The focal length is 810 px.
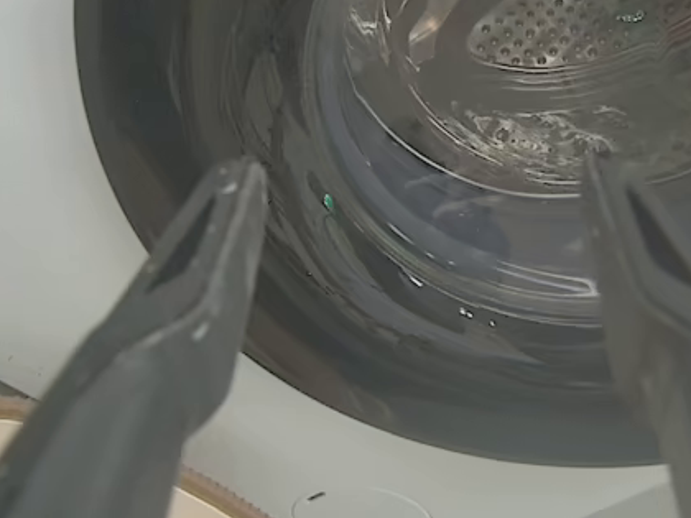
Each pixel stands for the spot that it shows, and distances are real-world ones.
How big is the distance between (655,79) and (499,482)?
0.35 m

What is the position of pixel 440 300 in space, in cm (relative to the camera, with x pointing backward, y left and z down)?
(-48.5, -5.6, 2.4)

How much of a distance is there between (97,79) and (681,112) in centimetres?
31.0

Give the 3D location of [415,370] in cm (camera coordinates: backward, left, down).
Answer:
(-50.5, -4.3, 6.7)

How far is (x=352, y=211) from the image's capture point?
456 millimetres

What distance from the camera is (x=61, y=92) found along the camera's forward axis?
42.9 centimetres

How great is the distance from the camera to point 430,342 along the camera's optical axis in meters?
0.50

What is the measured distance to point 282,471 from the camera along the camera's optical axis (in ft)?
2.16

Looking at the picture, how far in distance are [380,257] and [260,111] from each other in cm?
11.7

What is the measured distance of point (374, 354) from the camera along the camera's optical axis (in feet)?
1.64

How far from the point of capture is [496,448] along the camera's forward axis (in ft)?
1.74

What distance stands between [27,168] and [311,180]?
0.16 metres

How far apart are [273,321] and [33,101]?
0.18 meters

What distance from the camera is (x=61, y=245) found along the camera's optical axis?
51.3cm

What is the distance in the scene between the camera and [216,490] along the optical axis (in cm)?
54.2

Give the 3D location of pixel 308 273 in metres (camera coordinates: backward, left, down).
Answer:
(-0.468, 0.020, 0.008)

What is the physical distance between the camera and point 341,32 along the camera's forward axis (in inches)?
15.79
